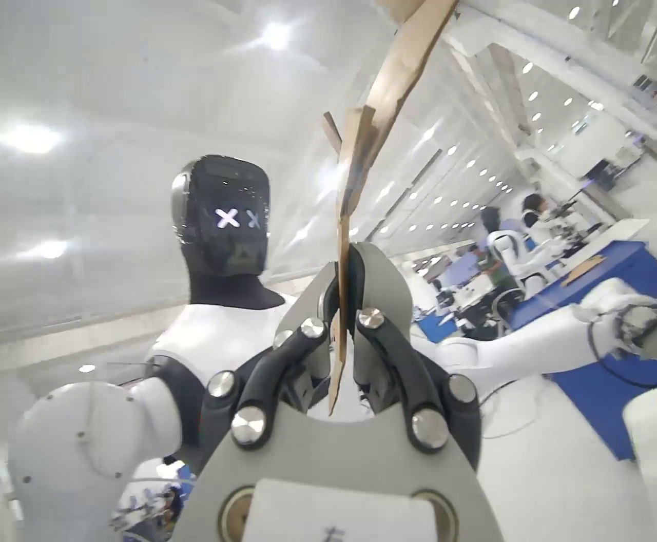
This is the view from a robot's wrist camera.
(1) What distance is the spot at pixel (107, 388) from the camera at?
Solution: 241 mm
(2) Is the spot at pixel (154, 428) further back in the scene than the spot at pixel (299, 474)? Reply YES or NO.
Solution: YES
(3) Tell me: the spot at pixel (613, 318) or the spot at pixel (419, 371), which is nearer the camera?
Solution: the spot at pixel (419, 371)
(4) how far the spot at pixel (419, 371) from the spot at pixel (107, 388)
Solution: 343 mm
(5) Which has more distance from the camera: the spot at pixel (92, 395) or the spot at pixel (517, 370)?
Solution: the spot at pixel (517, 370)
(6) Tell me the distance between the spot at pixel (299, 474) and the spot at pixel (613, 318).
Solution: 495 mm
